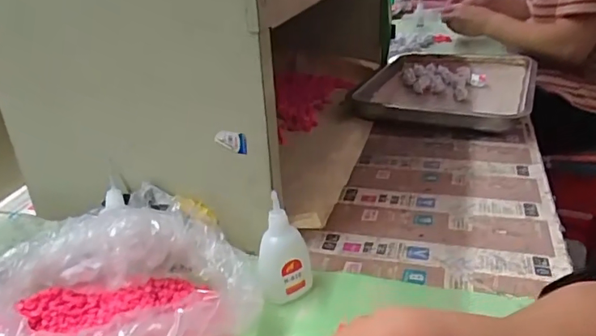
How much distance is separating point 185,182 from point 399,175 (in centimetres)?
25.7

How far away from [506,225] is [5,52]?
0.51 meters

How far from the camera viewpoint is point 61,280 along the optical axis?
42.5 centimetres

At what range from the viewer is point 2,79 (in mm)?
487

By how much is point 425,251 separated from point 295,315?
14.3 centimetres

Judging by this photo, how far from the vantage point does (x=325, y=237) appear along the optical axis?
19.97 inches

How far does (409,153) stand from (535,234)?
207 mm

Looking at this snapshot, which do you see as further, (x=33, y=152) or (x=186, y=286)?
(x=33, y=152)

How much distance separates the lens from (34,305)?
0.42 metres

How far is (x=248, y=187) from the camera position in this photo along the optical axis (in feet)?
1.57

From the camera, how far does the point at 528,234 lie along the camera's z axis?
484mm

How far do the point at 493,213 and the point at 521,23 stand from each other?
571 mm

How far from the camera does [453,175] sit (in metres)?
0.59

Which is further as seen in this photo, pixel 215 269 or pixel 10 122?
pixel 10 122

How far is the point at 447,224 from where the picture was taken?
50.9cm

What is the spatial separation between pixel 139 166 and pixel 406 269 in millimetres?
278

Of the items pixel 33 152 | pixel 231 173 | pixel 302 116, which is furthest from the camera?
pixel 302 116

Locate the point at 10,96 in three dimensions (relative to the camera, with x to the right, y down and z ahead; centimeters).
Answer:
(-28.1, -7.0, 49.2)

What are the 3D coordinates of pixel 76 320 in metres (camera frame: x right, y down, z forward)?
(-0.182, 0.126, 0.414)

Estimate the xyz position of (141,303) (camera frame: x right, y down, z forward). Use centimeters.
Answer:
(-12.2, 10.6, 39.2)

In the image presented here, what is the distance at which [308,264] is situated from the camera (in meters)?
0.42

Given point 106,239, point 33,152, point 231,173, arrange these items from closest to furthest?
point 106,239 < point 231,173 < point 33,152

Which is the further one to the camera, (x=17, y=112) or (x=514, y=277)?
(x=17, y=112)
